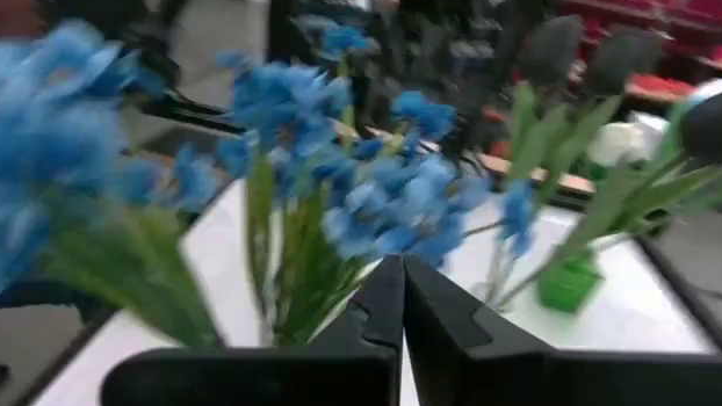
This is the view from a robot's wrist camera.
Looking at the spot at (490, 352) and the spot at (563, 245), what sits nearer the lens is the spot at (490, 352).
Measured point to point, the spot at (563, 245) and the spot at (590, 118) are 104 mm apart.
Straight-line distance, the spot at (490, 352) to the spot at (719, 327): 671 mm.
